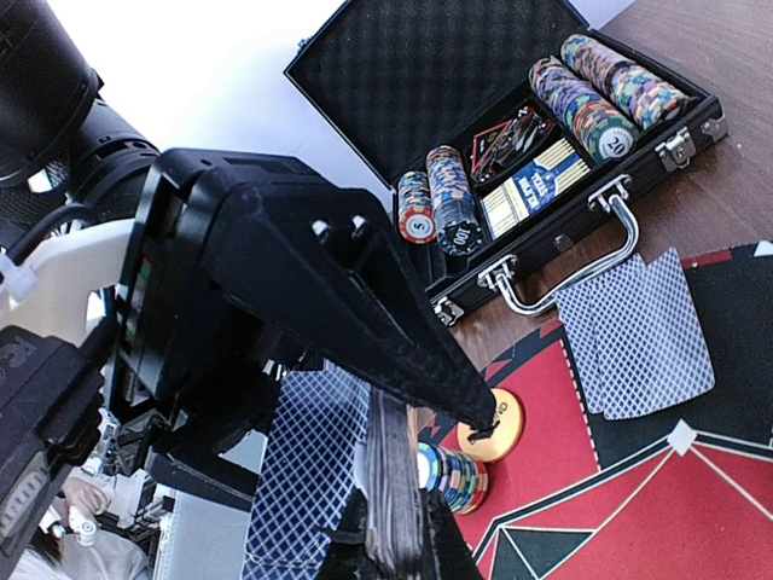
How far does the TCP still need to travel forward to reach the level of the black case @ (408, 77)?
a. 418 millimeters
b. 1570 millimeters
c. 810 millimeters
a
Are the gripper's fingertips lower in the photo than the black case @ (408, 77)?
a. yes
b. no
a
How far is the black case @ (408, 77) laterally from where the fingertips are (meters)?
Right 0.017 meters.
